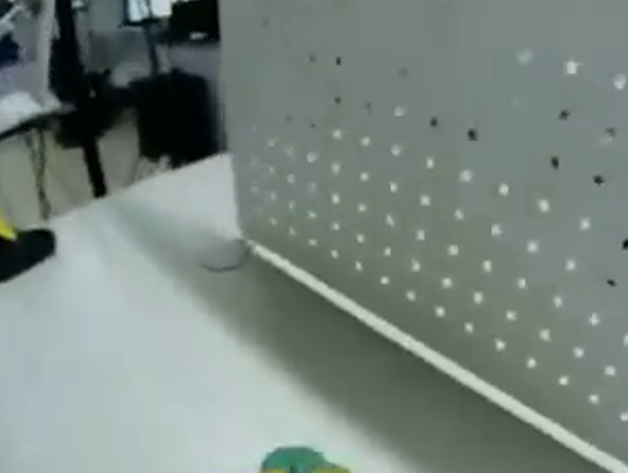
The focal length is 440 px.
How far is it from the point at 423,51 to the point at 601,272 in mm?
159

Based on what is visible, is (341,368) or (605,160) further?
(341,368)

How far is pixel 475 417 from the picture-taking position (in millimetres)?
281

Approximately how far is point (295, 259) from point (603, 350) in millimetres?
277

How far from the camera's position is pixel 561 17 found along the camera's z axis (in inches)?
6.78

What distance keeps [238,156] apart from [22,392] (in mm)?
288

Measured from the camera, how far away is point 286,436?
0.273m

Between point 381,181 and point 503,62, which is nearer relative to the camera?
point 503,62

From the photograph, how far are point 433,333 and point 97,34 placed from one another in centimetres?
554.7

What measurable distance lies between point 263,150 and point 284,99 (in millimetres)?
59

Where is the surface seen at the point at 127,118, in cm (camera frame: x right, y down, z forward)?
(-172.5, -111.9, 379.8)

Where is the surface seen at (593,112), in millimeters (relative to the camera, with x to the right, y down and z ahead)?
(136, -62, 181)

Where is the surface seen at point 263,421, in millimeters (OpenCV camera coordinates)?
(-34, 125, 282)

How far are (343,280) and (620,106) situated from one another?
0.257 meters

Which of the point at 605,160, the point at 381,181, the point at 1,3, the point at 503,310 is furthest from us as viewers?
the point at 1,3

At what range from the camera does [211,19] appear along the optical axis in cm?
248.4

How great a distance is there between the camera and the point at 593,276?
21.0 centimetres

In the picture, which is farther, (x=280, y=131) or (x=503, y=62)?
(x=280, y=131)

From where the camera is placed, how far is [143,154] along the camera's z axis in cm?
270.2

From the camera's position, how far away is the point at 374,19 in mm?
251

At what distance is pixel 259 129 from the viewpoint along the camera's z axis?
1.237ft

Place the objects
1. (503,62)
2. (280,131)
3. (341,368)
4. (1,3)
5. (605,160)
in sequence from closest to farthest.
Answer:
1. (605,160)
2. (503,62)
3. (341,368)
4. (280,131)
5. (1,3)

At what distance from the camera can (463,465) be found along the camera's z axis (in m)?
0.248
